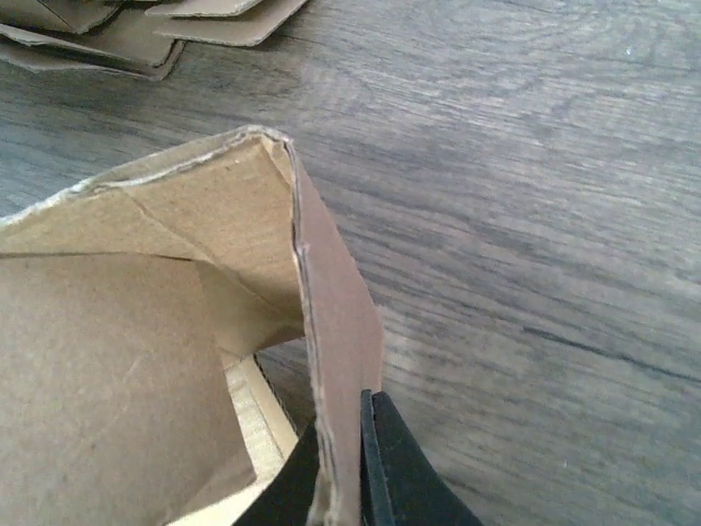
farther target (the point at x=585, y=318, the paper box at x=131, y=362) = point at x=585, y=318
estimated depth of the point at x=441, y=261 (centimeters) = 15.4
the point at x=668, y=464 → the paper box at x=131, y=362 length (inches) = 5.8
